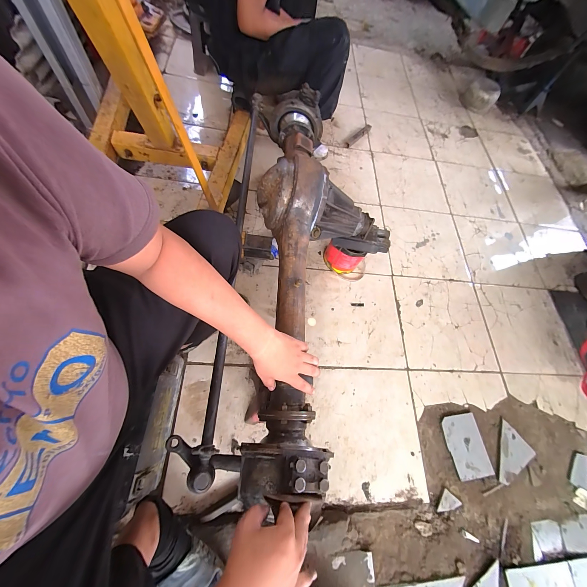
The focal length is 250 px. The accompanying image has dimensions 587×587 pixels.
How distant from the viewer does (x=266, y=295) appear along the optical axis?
3.176ft

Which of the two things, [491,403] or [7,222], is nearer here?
[7,222]

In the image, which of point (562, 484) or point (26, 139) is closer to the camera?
point (26, 139)

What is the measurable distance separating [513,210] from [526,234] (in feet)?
0.46

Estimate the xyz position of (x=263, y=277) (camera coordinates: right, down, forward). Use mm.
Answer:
(-119, -64, 999)

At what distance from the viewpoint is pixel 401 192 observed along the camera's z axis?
125.2 centimetres

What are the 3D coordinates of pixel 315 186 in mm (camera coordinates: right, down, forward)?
(58, -284, 662)

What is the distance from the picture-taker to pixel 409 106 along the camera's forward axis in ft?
4.80

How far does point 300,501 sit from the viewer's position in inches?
15.72

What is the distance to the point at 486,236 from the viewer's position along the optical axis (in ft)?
3.89

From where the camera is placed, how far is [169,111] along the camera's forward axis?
551mm

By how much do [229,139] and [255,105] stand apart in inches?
8.77

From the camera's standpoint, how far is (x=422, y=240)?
115.1 centimetres

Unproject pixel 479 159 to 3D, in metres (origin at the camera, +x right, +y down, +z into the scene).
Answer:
(1.016, -0.734, 1.359)

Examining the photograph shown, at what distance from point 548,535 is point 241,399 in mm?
1003

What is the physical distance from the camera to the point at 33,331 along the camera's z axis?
0.622 feet

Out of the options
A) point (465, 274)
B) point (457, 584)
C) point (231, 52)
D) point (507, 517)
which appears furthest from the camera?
point (465, 274)

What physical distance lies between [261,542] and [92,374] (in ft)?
0.97

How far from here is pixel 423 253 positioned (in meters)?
1.13

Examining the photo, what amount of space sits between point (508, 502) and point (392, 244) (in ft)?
3.17

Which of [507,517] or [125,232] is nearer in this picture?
[125,232]

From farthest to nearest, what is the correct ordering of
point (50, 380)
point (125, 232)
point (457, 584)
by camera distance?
point (457, 584) > point (125, 232) > point (50, 380)

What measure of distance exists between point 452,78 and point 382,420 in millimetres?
2048
